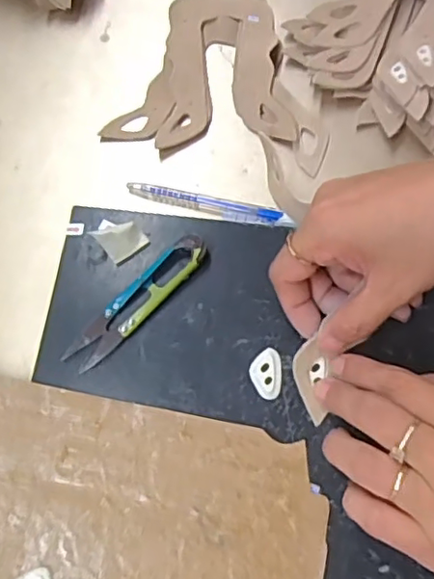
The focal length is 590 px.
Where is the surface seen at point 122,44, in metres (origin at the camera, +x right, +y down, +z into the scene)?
(-0.067, -0.175, 0.417)

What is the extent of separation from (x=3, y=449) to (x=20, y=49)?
278 mm

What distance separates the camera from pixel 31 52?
1.390ft

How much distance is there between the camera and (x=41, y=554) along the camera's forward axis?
11.97 inches

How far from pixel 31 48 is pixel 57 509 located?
0.309 m

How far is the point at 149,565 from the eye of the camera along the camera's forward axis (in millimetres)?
301

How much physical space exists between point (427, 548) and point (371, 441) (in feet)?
0.160

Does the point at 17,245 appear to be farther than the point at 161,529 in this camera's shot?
Yes

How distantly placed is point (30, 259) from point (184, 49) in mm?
175

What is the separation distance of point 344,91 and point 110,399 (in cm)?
24.3

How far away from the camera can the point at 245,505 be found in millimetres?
306

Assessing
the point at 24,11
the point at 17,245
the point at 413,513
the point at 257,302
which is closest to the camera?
the point at 413,513

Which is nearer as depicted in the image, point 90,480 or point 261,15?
point 90,480

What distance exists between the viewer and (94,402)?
0.325m

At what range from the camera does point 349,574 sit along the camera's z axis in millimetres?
299

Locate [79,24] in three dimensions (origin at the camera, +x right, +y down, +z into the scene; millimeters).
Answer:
(-99, -193, 424)

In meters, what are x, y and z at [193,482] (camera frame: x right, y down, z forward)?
(-0.011, 0.096, 0.311)

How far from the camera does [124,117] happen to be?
0.397 meters

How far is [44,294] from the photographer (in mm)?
363

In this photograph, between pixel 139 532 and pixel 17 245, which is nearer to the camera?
pixel 139 532

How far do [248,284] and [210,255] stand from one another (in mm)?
28

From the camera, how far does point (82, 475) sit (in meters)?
0.315

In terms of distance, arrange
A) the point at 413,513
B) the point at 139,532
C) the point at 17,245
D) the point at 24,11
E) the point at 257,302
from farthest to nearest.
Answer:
the point at 24,11
the point at 17,245
the point at 257,302
the point at 139,532
the point at 413,513
